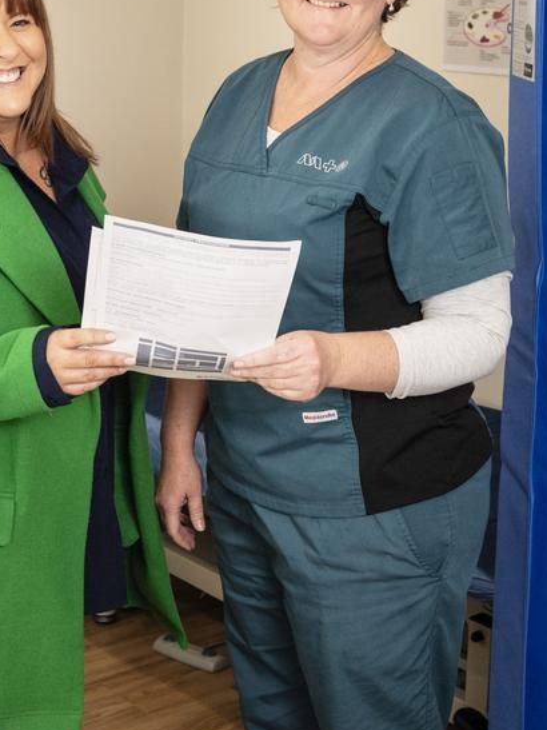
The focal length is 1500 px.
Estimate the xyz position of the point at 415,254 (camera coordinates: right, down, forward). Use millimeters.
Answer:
(154, -120, 1654)

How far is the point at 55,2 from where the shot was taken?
3.50m

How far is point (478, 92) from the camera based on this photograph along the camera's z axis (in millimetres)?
3039

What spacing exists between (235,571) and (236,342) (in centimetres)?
45

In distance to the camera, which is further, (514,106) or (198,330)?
(514,106)

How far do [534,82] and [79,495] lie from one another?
721 millimetres

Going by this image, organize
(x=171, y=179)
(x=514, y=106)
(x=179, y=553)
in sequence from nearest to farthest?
(x=514, y=106) → (x=179, y=553) → (x=171, y=179)

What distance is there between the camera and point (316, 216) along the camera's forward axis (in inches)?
65.7

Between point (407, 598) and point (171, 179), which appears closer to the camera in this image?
point (407, 598)

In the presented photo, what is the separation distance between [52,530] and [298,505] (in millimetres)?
288

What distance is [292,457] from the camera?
1742mm

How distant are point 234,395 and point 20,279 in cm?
31

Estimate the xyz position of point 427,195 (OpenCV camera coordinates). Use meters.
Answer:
(0.17, -0.18, 1.65)

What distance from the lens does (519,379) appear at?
6.34 ft

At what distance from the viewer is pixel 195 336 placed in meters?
1.53

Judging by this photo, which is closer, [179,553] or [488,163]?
[488,163]

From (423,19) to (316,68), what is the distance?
4.77 feet

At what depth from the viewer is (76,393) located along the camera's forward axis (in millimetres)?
1553

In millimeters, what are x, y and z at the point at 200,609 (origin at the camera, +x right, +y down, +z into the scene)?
(-165, 555, 3374)

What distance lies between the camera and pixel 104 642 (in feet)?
10.4

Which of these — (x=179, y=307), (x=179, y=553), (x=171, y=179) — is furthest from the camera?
(x=171, y=179)

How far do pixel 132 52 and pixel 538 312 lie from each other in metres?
2.04

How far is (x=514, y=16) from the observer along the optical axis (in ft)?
6.09
